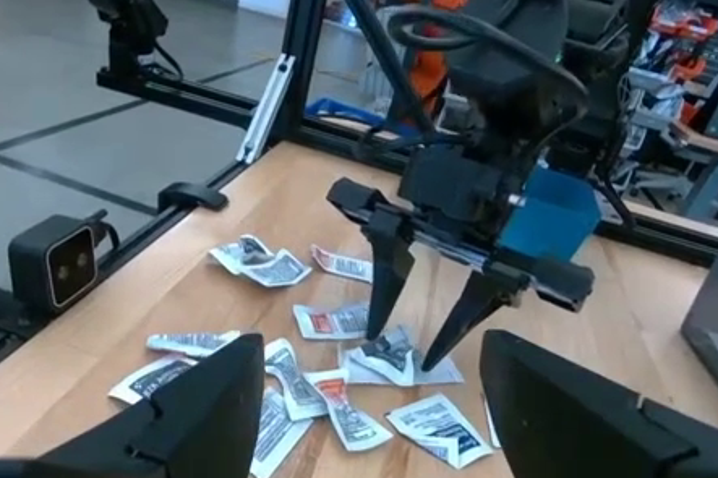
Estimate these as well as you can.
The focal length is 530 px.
Which way should the gripper move sideways to get away from the white printed packet at (431, 418), left or right?
Left.
Could the fingertips reach the small white packet at (362, 435) by traveling at most 50cm in a straight line? Write 1 for yes and 0 for no.
1
So if the arm pushes the gripper 10cm forward, do the fingertips end up past the white printed packet at (431, 418) or not? Write 1 for yes and 0 for no.
0
